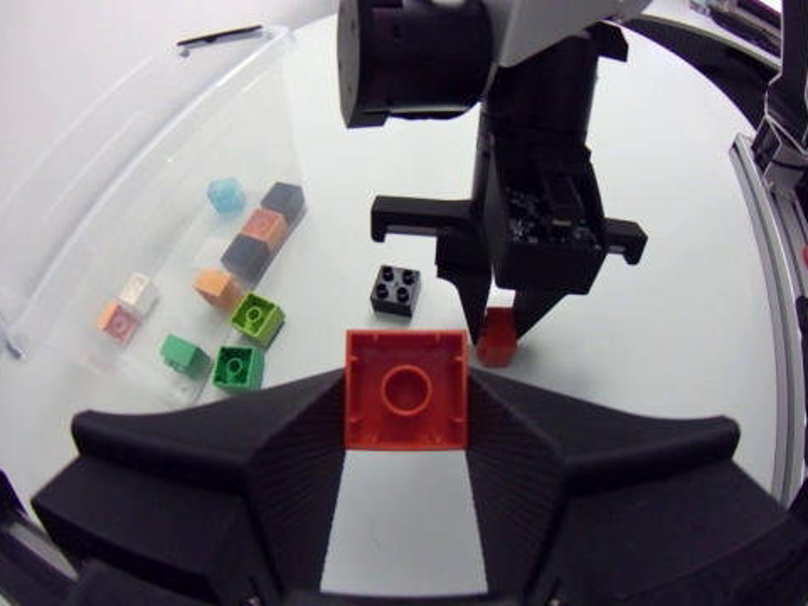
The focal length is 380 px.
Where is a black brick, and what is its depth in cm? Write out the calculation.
Location: (398, 290)
Endpoints: (390, 314), (399, 268)
Size in the image = sqrt((399 - 390)^2 + (314 - 268)^2) = 47 px
Physical size: about 3.6 cm
Distance = focal length * physical size / size in the image = 380 * 3.6 / 47 = 29.1 cm
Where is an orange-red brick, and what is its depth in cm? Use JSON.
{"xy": [408, 391], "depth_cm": 9.7}
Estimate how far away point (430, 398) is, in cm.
9.6
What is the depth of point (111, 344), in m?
0.173
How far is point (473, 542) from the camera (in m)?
0.196
